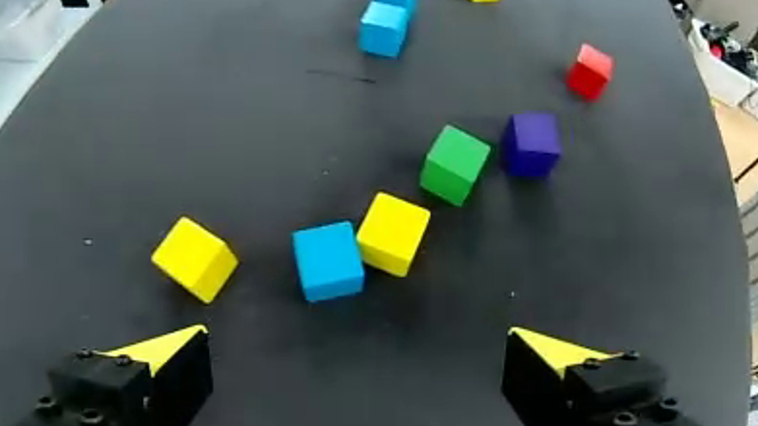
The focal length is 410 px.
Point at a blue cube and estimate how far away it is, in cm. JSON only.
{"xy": [326, 252], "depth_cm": 19.9}
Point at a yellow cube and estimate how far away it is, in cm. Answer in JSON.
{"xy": [390, 233], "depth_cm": 20.4}
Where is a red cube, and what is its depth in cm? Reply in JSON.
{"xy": [590, 78], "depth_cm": 27.9}
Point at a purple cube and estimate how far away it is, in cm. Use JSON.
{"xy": [534, 142], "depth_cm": 23.4}
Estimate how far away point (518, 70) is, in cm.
30.8
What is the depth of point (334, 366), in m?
0.20
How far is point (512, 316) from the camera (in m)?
0.21
